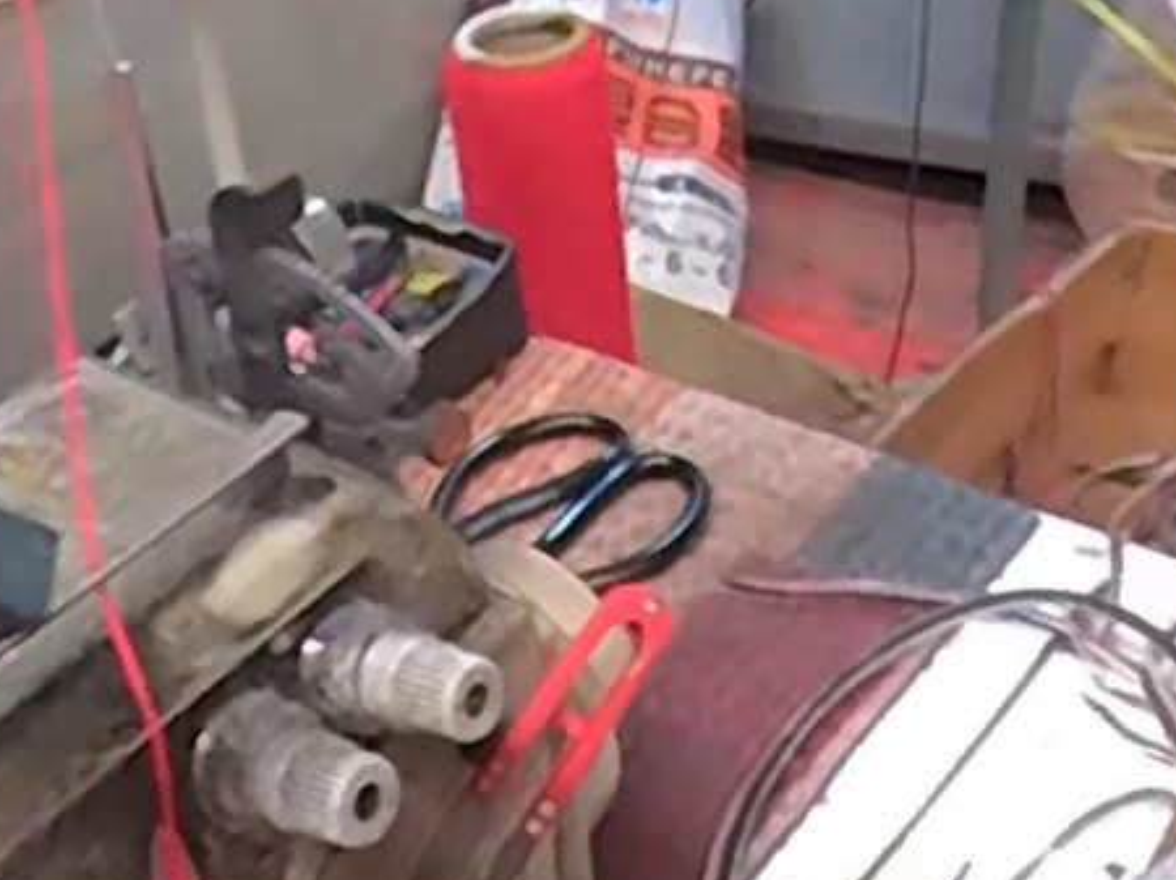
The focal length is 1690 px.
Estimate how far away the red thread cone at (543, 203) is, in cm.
97.6
